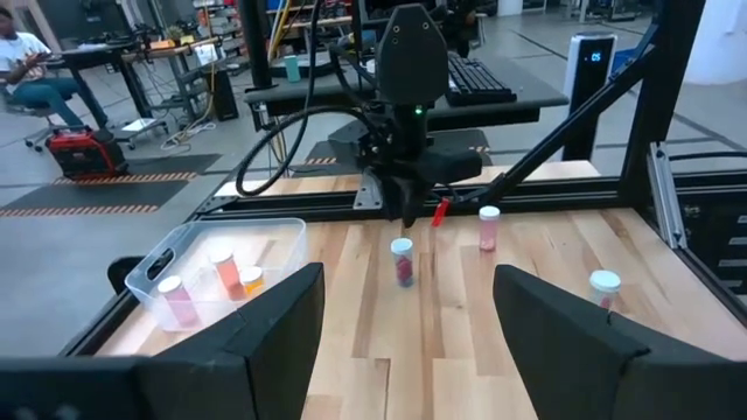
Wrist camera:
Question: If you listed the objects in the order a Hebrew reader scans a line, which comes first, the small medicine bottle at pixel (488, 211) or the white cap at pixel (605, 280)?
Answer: The white cap

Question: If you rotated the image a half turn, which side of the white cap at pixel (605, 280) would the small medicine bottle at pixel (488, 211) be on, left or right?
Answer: Right

